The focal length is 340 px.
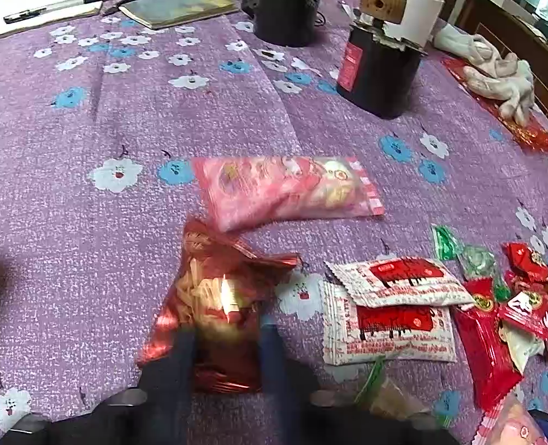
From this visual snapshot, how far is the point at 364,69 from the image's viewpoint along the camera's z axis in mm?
216

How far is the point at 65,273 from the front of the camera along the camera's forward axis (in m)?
0.13

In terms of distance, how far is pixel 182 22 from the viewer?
283 mm

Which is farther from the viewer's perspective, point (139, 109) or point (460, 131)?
point (460, 131)

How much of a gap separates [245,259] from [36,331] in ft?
0.31

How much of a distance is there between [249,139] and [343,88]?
96mm

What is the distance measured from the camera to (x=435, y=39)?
371 millimetres

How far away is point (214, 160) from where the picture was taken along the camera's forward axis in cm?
16.6

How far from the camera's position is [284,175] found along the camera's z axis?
16.2 centimetres

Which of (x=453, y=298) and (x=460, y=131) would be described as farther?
(x=460, y=131)

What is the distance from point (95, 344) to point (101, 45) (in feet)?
0.84

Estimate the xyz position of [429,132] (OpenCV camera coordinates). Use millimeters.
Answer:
(129, -74, 248)

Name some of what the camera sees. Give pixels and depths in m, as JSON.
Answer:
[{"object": "shiny red packet", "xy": [217, 301], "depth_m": 0.115}, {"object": "flowered tablecloth", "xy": [56, 219], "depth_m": 0.140}]

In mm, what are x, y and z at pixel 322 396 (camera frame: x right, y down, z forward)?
(14, 45, 78)

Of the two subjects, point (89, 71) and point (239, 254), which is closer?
point (239, 254)

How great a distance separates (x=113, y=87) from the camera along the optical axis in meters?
0.20

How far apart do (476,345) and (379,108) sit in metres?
0.17

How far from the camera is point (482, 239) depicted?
0.20 m
